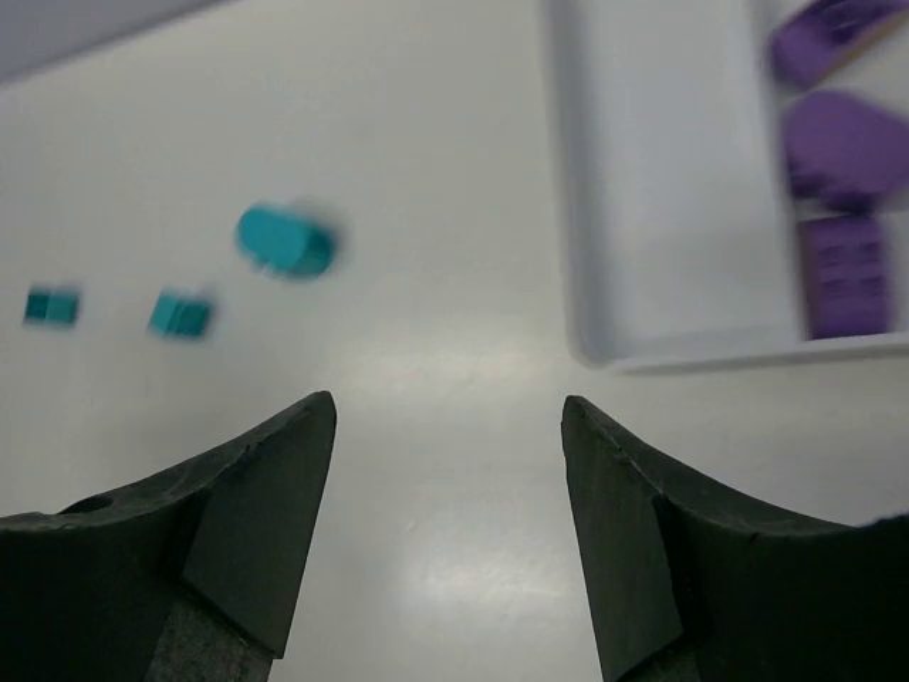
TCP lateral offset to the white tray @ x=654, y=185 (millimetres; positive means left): -111
